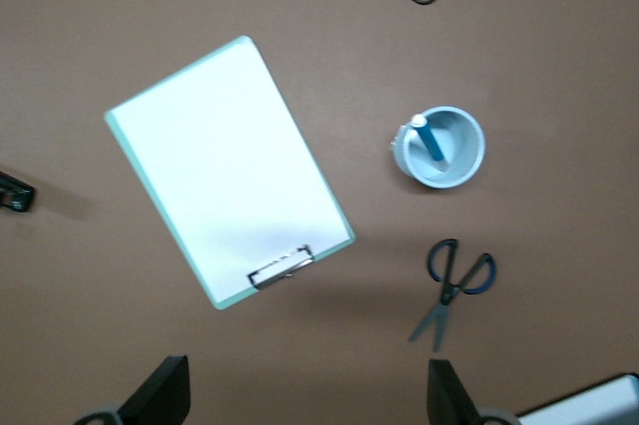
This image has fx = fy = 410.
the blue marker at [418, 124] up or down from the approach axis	Up.
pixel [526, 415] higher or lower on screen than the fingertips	Lower.
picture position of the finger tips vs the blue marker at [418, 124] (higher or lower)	Lower.
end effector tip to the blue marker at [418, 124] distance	0.328 metres.
